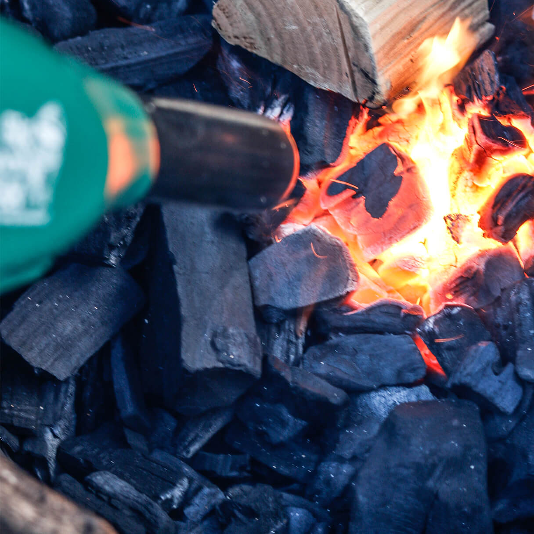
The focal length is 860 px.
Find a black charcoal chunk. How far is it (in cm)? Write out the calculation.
Position in the image: (198, 312)
Edges: (196, 206), (202, 411)
Apparent size = √((202 - 196)² + (411 - 206)²) = 205 px
Real size ≈ 9.5 cm
Depth = focal length × real size / apparent size = 860 × 9.5 / 205 = 39.9 cm
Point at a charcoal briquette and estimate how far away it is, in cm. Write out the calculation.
Position in the image: (143, 49)
Edges: (58, 50), (211, 42)
Apparent size = √((211 - 58)² + (50 - 42)²) = 153 px
Real size ≈ 7.7 cm
Depth = focal length × real size / apparent size = 860 × 7.7 / 153 = 43.3 cm
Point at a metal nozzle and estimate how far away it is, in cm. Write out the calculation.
Position in the image: (221, 155)
Edges: (158, 135), (296, 179)
Apparent size = √((296 - 158)² + (179 - 135)²) = 145 px
Real size ≈ 4.7 cm
Depth = focal length × real size / apparent size = 860 × 4.7 / 145 = 27.9 cm
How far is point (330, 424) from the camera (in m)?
0.40
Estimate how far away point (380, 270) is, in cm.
45.5
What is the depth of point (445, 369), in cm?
41.6
